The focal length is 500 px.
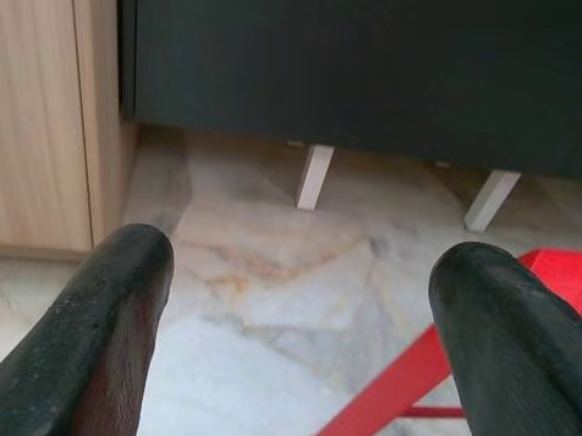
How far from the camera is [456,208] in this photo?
1.165 m

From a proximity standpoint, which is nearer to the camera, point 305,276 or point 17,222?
point 17,222

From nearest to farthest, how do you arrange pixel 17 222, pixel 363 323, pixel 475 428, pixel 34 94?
pixel 475 428 → pixel 34 94 → pixel 17 222 → pixel 363 323

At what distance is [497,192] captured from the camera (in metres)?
1.033

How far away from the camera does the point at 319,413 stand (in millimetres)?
698

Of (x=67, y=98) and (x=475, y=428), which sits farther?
(x=67, y=98)

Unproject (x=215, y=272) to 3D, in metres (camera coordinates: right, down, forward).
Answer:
(-0.130, 0.096, 0.845)

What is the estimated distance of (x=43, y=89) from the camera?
540 millimetres

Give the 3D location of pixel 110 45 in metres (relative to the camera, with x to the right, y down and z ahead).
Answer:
(-0.231, -0.220, 0.631)

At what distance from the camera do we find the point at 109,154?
68.5 cm

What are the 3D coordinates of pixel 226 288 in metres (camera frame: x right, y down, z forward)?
(-0.108, 0.120, 0.825)

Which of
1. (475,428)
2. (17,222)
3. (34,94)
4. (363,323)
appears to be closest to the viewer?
(475,428)

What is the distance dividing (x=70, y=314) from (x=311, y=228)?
0.923m

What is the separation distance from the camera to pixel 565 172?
0.928 m

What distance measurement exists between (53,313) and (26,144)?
59.6cm

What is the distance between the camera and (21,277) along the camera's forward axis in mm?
745

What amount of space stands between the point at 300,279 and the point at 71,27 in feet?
1.773

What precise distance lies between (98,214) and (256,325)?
0.298m

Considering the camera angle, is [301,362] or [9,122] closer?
[9,122]

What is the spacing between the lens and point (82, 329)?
0.209ft

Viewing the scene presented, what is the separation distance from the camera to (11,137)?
57.3 cm

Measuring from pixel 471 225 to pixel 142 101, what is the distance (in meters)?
0.739

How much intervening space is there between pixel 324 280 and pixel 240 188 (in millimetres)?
275
